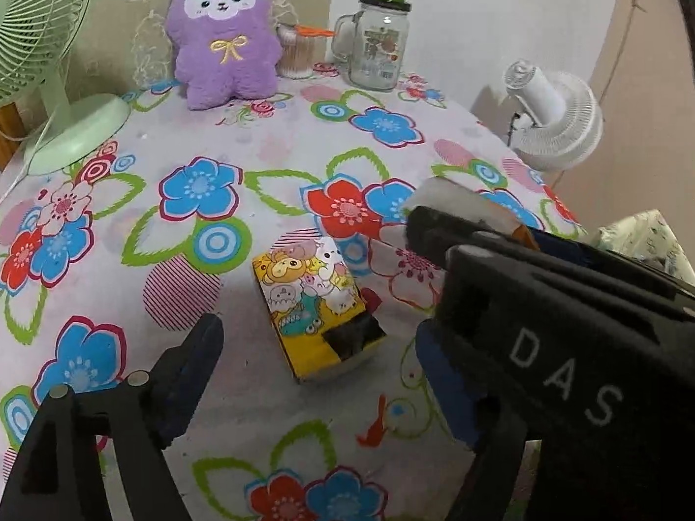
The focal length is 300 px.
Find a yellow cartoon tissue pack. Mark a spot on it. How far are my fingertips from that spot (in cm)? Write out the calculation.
Where the fingertips would meet: at (316, 316), depth ~ 13.1 cm
Yellow cartoon tissue pack: at (317, 312), depth ~ 15.1 cm
Ahead = object depth - fingertip depth = 15.1 - 13.1 = 2.0 cm
Right of the fingertips ~ 0.0 cm
Down from the fingertips ~ 0.3 cm
Straight-line distance = sqrt(ahead**2 + right**2 + down**2) = sqrt(2.0**2 + 0.0**2 + 0.3**2) = 2.0 cm
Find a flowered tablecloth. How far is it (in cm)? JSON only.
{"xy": [196, 194], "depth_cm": 23.3}
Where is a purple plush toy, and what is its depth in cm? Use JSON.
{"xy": [226, 37], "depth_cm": 28.3}
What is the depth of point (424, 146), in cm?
30.7
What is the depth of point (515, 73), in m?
0.487
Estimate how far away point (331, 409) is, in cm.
14.1
